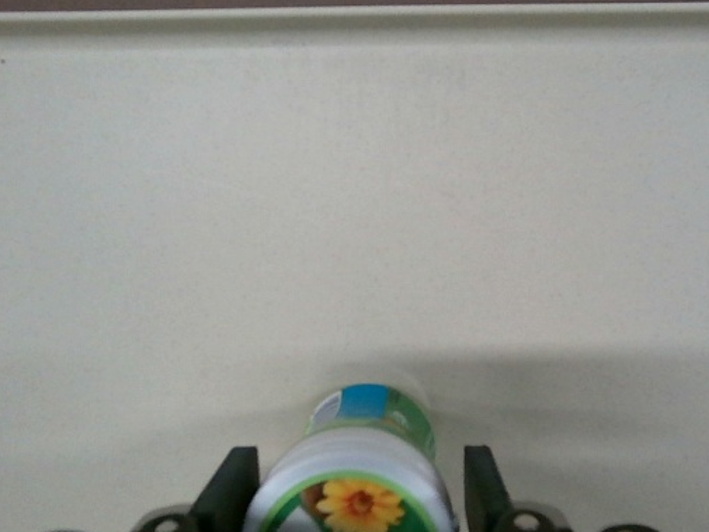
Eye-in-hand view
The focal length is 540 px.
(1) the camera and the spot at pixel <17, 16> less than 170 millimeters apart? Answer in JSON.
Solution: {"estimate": false}
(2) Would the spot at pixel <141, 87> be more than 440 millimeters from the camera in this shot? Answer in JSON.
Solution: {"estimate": false}
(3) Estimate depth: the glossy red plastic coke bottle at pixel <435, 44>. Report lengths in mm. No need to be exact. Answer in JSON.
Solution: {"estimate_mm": null}
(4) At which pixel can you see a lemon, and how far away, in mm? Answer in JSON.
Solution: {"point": null, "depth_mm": null}
